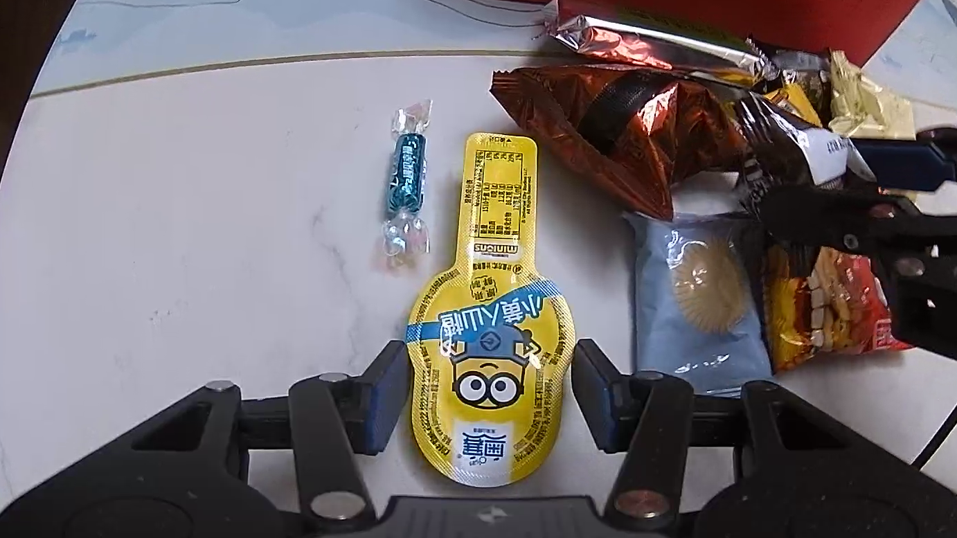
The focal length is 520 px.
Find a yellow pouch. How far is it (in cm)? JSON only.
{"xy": [490, 322], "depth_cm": 15.7}
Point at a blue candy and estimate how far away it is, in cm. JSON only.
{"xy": [405, 181], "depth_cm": 19.0}
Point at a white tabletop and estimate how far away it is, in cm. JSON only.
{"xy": [206, 253], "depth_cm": 17.6}
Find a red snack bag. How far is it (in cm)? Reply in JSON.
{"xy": [829, 301], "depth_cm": 17.7}
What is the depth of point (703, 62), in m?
0.226
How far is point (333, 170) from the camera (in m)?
0.200
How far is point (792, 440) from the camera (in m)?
0.077
